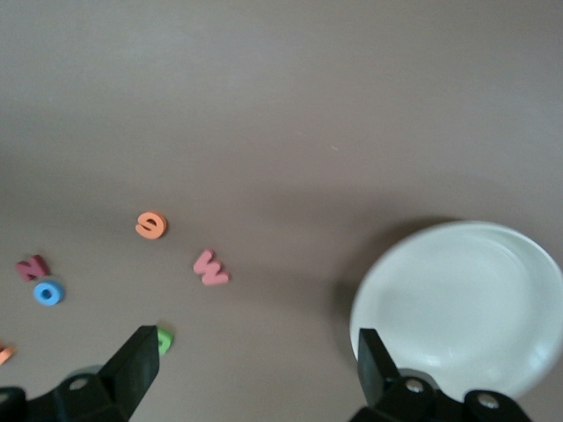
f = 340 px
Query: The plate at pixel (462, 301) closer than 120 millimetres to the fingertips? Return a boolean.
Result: false
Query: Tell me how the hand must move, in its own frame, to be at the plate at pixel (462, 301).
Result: right by 186 millimetres, then down by 46 millimetres, then forward by 160 millimetres
